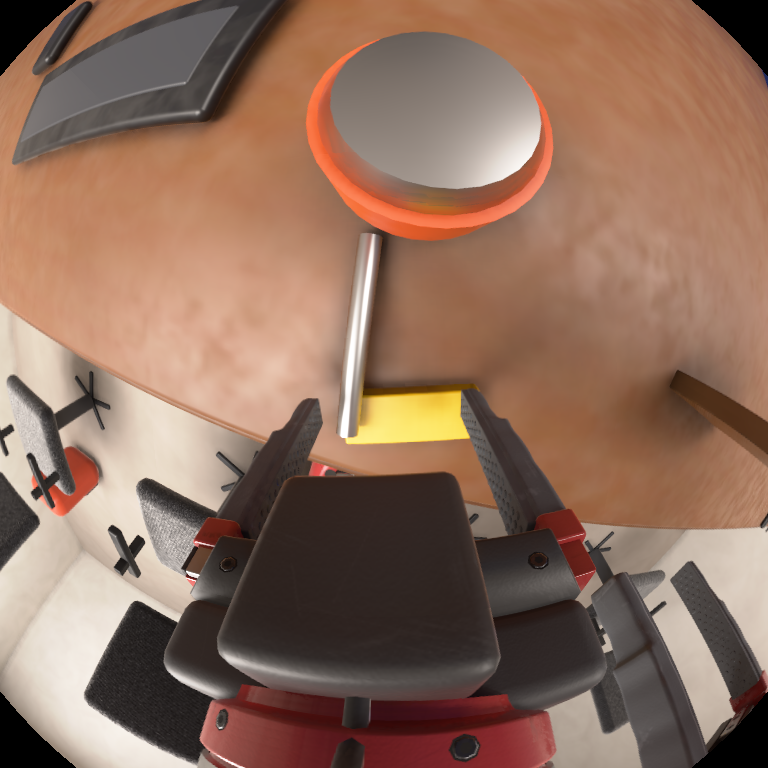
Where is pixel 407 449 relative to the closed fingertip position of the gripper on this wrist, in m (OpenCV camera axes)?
(0.014, 0.035, 0.047)

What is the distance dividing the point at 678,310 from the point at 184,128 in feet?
1.42

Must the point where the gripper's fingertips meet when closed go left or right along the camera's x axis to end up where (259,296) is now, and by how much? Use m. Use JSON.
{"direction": "left", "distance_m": 0.085}

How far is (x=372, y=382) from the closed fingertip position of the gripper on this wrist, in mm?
33

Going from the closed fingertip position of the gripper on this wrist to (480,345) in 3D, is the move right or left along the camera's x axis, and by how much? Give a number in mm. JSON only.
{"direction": "right", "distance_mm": 59}

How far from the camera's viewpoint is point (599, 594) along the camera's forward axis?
7.5 centimetres

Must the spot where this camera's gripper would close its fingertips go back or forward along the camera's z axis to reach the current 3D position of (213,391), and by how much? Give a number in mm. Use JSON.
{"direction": "forward", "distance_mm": 35}

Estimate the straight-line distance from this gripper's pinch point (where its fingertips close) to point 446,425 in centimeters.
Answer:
4.6

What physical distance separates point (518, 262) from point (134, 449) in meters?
1.83

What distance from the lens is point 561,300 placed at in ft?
0.56

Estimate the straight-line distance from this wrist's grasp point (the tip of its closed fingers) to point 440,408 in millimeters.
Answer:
37

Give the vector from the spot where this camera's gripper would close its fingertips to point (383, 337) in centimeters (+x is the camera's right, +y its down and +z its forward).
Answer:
(-0.4, -4.3, 1.7)

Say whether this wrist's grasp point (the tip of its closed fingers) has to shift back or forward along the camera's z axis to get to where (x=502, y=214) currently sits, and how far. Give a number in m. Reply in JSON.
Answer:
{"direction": "back", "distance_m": 0.075}

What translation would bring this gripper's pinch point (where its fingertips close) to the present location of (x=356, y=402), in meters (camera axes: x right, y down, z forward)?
(-0.020, -0.002, 0.005)

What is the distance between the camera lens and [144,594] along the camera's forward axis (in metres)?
2.05

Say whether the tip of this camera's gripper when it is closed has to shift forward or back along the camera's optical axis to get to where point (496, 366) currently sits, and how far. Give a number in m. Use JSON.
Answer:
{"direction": "forward", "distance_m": 0.021}

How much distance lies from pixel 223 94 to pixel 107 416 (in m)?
1.79

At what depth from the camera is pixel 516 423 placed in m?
0.20

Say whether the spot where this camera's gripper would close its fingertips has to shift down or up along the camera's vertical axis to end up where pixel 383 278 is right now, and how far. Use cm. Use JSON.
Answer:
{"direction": "up", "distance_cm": 7.7}

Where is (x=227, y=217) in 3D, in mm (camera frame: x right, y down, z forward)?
(-104, -111, 157)
